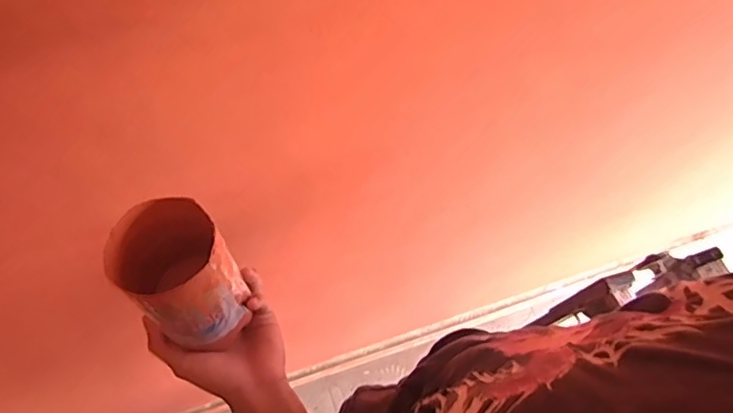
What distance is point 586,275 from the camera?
78.76 inches

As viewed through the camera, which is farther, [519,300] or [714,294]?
[519,300]

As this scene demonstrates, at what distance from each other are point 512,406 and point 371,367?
1.575 metres

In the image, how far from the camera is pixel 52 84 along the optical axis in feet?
1.642

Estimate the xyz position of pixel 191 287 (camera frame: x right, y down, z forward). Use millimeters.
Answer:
(-131, 61, 408)

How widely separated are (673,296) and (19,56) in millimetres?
533

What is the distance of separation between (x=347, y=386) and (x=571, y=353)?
5.029 ft

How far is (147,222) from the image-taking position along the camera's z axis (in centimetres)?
42.2

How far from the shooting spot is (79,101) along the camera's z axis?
535 mm

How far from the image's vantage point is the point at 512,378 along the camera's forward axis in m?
0.343

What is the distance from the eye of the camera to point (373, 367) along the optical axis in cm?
182.4

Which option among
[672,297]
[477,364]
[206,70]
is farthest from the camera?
[206,70]

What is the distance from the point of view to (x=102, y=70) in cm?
50.8

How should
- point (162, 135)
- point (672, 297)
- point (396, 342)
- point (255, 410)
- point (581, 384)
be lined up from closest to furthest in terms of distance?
point (581, 384), point (672, 297), point (255, 410), point (162, 135), point (396, 342)

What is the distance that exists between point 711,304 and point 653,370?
0.072m

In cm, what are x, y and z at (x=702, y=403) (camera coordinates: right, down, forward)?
(13.9, 8.1, 22.5)

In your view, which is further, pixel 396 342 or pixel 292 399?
pixel 396 342

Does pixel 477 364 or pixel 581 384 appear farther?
pixel 477 364

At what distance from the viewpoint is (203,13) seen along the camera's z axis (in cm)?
49.7

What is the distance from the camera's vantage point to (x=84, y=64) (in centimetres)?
49.0

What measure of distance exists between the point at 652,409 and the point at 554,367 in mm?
91

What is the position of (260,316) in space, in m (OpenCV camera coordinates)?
(-0.102, 0.106, 0.525)

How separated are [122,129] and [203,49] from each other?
0.138 metres
